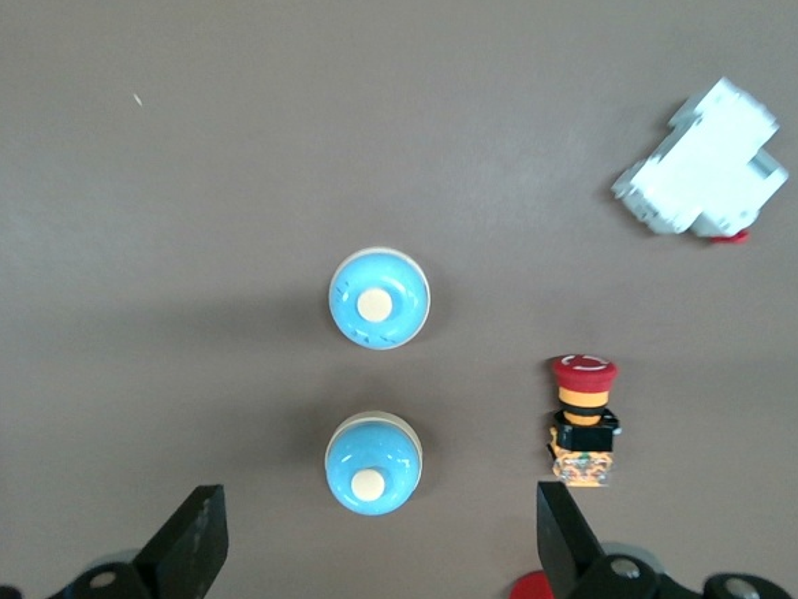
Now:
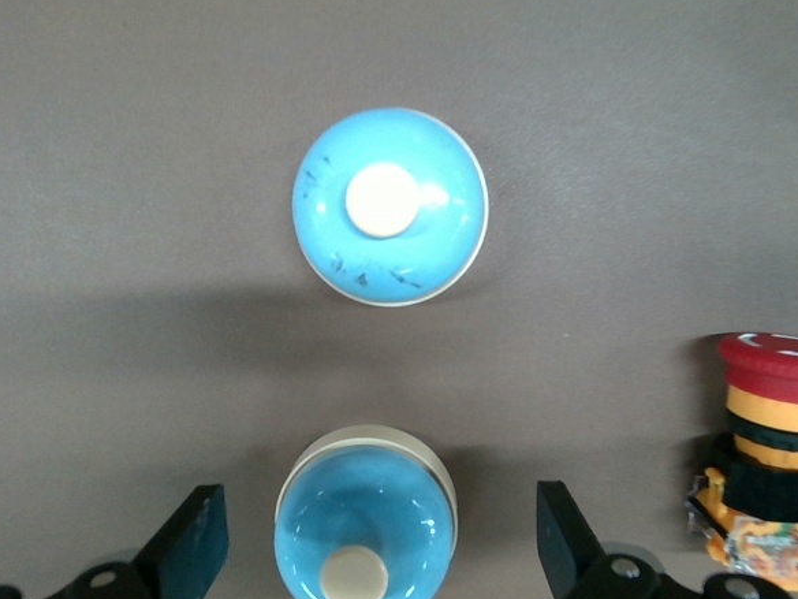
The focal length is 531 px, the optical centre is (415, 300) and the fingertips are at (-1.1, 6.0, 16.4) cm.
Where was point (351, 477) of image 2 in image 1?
[366, 437]
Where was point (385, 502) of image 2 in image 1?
[383, 449]
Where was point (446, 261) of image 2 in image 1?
[408, 329]
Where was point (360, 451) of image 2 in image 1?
[370, 424]
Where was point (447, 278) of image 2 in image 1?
[409, 335]
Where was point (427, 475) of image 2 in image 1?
[405, 437]
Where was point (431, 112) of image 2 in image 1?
[398, 248]
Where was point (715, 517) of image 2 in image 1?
[554, 453]
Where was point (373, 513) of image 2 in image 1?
[378, 454]
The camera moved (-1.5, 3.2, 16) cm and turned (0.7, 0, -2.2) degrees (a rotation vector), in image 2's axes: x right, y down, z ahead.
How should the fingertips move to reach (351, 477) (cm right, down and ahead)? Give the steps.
Same point in image 1: (366, 437)
Lens distortion: small
Corrected for the turn = (366, 437) rotated by (-0.7, 0, 2.2) degrees = (360, 442)
Parallax in y = 442 − 477 = -35 px
Pixels from centre = 442 − 300 = 142 px
Depth = (focal length × move down − pixels from centre × move ahead) ÷ parallax = (531 × 3.2 − 142 × 16) ÷ (-35) = (1699.2 − 2272) ÷ (-35) = -572.8 ÷ (-35) = 16.4 cm
Right of the camera = (x − centre x) × depth ÷ focal length = (351 − 415) × 16.4 ÷ 531 = -2.0 cm
Down from the camera = (y − centre y) × depth ÷ focal length = (477 − 300) × 16.4 ÷ 531 = 5.5 cm
From the fingertips = (right, down, depth) − fingertips = (-2.0, 5.5, 16.4) − (-1.1, 6.0, 16.4) = (-0.9, -0.5, 0.0) cm
Is that point where the fingertips would close? yes
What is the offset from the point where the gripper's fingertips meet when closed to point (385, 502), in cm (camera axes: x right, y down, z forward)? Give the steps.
Same point in image 1: (383, 449)
Lens distortion: small
Corrected for the turn = (383, 449) rotated by (-0.7, 0, 2.2) degrees = (377, 455)
Parallax in y = 455 − 502 = -47 px
Pixels from centre = 455 − 300 = 155 px
Depth = (focal length × move down − pixels from centre × move ahead) ÷ parallax = (531 × 3.2 − 155 × 16) ÷ (-47) = (1699.2 − 2480) ÷ (-47) = -780.8 ÷ (-47) = 16.6 cm
Right of the camera = (x − centre x) × depth ÷ focal length = (385 − 415) × 16.6 ÷ 531 = -0.9 cm
Down from the camera = (y − centre y) × depth ÷ focal length = (502 − 300) × 16.6 ÷ 531 = 6.3 cm
From the fingertips = (right, down, depth) − fingertips = (-0.9, 6.3, 16.6) − (-1.1, 6.0, 16.4) = (0.2, 0.3, 0.2) cm
Is that point where the fingertips would close? yes
